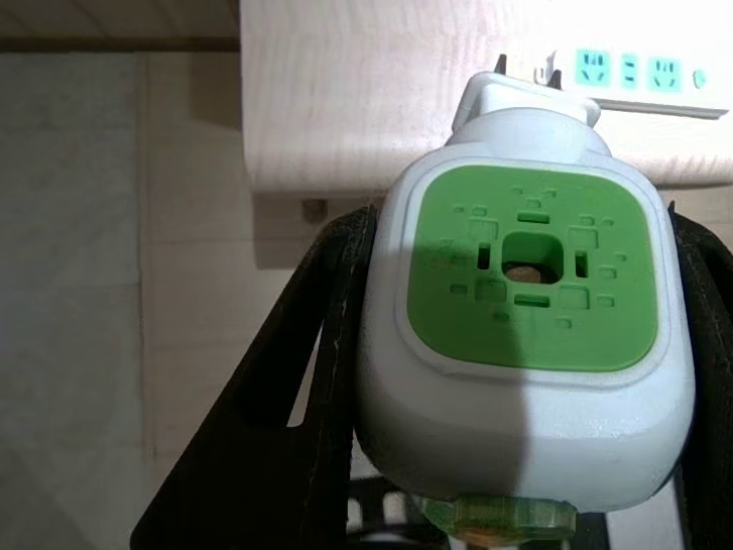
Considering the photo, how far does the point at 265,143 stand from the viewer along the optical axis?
1.873ft

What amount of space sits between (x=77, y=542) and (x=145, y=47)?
970 mm

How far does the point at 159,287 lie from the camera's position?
1.356m

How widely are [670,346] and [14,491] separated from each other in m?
1.513

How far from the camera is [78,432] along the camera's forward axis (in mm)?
1362

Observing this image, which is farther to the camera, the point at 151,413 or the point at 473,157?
the point at 151,413

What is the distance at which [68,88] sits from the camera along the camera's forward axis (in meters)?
1.368

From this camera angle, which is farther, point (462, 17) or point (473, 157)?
point (462, 17)

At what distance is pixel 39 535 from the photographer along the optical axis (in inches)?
53.65

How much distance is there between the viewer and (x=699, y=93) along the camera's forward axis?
541 millimetres

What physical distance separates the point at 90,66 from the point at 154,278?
43.8 centimetres

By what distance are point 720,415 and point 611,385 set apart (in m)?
0.016

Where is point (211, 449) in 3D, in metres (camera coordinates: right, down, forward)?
(-0.019, 0.022, 0.086)

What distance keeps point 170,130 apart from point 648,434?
1373mm

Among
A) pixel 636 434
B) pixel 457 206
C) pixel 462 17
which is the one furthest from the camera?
pixel 462 17

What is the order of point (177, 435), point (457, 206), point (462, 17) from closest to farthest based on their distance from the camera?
point (457, 206) → point (462, 17) → point (177, 435)

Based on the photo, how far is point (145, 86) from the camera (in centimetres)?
136.0

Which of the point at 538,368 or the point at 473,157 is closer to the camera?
the point at 538,368

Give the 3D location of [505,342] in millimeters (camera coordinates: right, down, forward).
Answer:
(20, 10, 92)

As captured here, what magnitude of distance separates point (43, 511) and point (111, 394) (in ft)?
0.829

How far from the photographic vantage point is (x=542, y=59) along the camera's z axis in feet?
1.871

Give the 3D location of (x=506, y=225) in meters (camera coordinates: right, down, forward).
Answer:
(0.023, -0.008, 0.104)

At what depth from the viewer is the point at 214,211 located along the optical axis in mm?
1350
